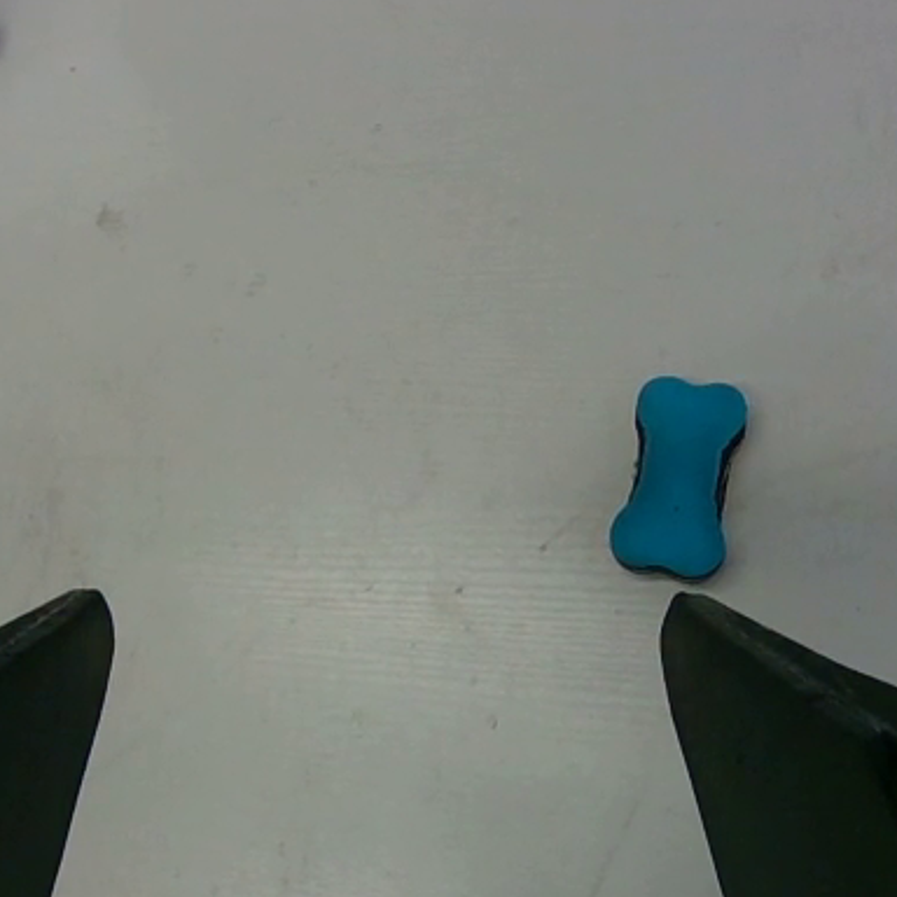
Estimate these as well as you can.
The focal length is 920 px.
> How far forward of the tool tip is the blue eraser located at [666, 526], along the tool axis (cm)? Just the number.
11.2
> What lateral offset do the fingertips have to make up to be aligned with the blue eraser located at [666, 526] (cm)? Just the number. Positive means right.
10.0
